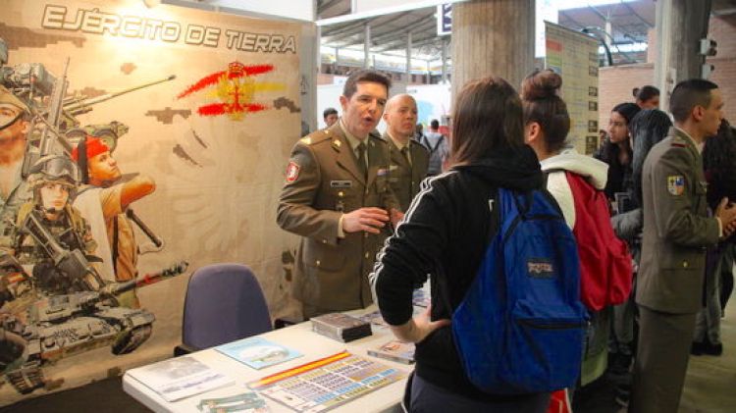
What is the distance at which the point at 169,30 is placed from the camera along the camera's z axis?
3.28 meters

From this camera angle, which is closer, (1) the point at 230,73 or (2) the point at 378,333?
(2) the point at 378,333

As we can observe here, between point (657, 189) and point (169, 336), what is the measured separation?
8.88 feet

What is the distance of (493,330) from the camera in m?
1.21

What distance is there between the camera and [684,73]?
680cm

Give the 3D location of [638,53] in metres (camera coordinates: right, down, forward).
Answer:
(10.94, -6.19, 23.72)

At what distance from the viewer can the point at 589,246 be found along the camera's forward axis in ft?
6.28

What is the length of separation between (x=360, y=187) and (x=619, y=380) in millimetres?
2160

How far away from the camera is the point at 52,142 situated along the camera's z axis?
289cm

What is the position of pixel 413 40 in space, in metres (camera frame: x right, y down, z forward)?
(1.57, -5.71, 20.17)

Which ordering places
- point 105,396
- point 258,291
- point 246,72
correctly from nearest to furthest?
point 258,291 → point 105,396 → point 246,72

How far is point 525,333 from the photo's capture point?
1.20m

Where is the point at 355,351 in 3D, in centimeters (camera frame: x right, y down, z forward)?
(-4, 47, 191)

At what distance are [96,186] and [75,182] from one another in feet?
0.36

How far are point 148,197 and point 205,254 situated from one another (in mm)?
508

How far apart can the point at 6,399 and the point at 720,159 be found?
3.87m

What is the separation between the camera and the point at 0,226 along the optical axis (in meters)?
2.75

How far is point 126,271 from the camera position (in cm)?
324

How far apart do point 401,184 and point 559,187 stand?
5.39 ft

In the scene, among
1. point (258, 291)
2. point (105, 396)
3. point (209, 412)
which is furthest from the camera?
point (105, 396)

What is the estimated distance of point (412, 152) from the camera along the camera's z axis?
13.3 ft

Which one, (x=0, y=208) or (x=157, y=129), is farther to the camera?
(x=157, y=129)
